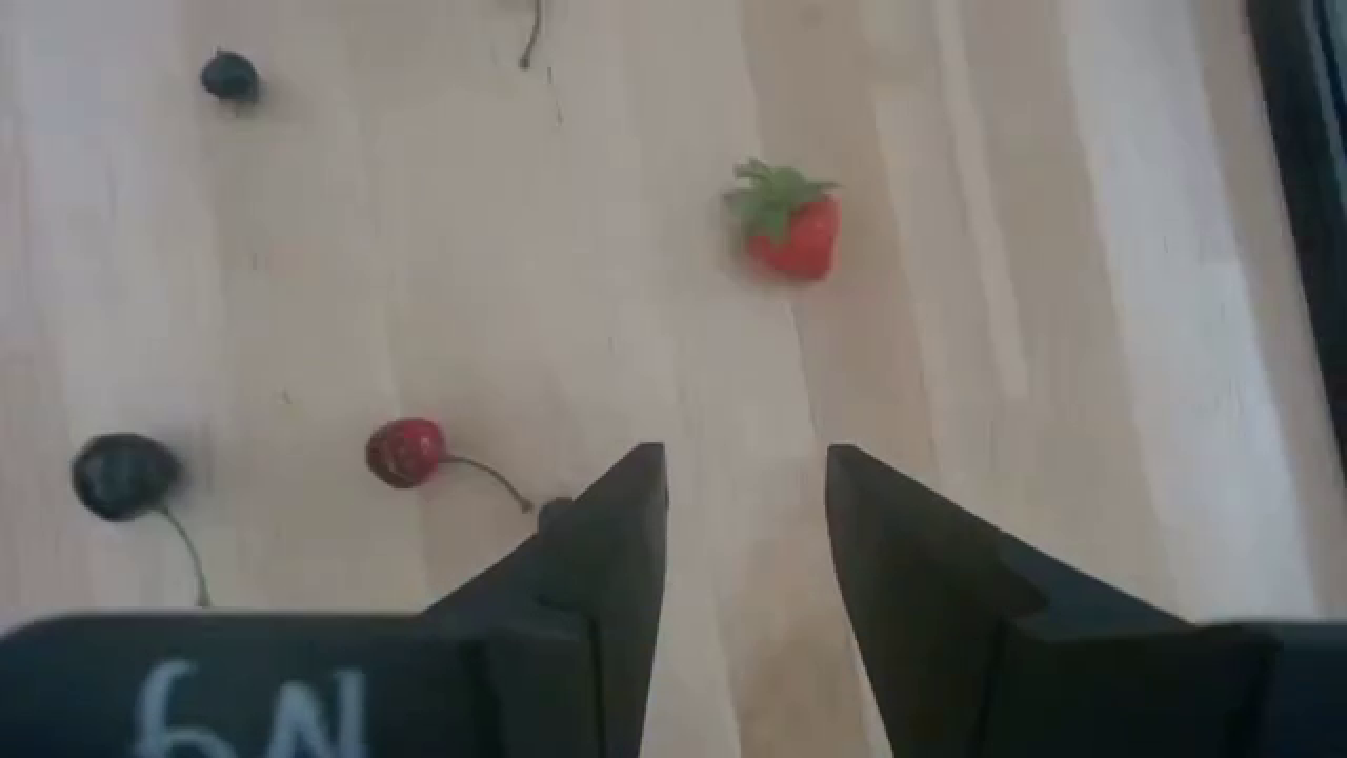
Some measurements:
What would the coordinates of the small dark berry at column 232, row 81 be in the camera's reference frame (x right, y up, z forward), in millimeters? [-138, 93, 212]
